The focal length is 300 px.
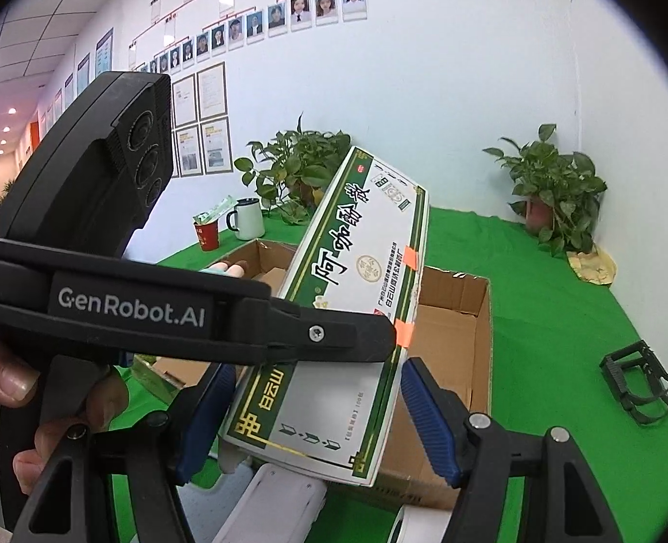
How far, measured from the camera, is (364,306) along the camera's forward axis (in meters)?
0.136

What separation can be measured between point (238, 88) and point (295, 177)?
0.744m

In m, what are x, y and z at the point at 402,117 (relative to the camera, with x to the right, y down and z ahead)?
(0.275, -0.609, 1.052)

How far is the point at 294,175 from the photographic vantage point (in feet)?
3.350

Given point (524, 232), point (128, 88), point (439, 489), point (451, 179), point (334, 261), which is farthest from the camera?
point (451, 179)

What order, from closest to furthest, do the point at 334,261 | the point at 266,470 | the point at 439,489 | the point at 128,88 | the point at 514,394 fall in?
the point at 128,88 → the point at 334,261 → the point at 439,489 → the point at 266,470 → the point at 514,394

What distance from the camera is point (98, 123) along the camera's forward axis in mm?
68

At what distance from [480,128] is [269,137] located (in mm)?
954

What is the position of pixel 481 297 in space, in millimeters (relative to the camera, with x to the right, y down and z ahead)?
(237, 41, 437)

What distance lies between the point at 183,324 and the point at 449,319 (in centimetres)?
44.8

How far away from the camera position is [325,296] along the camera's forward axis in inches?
5.12

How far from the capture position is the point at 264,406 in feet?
0.321

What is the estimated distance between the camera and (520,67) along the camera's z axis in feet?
2.474

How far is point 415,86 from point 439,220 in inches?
21.37

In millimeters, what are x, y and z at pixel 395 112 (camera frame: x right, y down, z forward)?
(250, -631, 1053)

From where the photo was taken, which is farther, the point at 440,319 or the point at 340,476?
the point at 440,319

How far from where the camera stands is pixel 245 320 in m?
0.067

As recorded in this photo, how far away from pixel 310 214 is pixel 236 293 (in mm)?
1041

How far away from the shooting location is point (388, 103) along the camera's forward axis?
41.18 inches

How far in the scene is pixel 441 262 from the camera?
675 mm

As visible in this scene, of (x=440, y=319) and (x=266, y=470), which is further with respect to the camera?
(x=440, y=319)

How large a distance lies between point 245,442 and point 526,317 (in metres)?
0.532

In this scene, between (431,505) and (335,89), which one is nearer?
(431,505)
